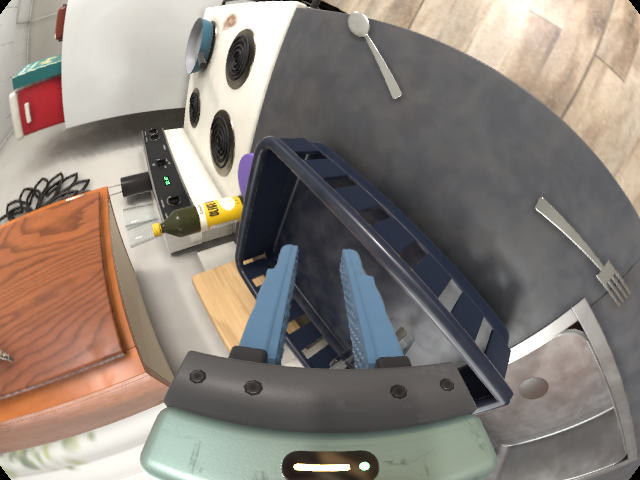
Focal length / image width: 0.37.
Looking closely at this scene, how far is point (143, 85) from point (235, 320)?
113.3 centimetres

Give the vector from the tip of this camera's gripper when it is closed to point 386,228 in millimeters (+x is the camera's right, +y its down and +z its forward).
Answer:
(71, -25, 75)

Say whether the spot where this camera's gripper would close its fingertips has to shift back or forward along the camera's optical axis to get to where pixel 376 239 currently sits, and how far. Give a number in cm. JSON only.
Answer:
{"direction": "forward", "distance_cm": 4.3}

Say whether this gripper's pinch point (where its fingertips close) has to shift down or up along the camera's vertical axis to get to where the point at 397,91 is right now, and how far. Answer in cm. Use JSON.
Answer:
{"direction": "up", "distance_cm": 20.6}

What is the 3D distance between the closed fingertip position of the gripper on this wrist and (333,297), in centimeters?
28.2

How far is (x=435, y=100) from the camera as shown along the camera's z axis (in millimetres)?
227

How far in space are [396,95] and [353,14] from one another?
16.4 centimetres

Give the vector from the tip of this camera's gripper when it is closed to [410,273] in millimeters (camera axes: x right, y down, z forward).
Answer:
(80, 17, 27)

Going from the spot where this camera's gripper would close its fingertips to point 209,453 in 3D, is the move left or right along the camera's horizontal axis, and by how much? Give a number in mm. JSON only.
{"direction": "left", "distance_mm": 22}

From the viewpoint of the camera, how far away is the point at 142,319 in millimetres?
382

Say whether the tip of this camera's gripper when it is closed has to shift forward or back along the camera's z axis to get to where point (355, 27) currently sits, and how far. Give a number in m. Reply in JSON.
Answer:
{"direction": "forward", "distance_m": 0.081}

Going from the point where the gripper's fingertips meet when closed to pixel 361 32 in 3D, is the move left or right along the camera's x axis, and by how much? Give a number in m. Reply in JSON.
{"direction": "right", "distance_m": 0.061}

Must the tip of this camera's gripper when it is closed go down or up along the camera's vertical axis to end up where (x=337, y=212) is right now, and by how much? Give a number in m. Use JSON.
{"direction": "up", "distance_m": 0.040}

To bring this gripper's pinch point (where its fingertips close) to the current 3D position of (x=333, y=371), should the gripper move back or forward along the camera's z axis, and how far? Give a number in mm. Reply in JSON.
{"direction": "back", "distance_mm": 111}

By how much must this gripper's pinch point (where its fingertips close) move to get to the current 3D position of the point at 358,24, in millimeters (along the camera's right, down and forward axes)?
(57, -332, 75)

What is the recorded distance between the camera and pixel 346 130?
0.335 meters

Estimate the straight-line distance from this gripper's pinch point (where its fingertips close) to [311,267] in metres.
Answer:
0.291

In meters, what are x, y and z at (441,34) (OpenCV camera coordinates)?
(0.608, -1.029, 0.747)

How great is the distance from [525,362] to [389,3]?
1.714 meters

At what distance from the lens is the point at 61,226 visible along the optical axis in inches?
9.38
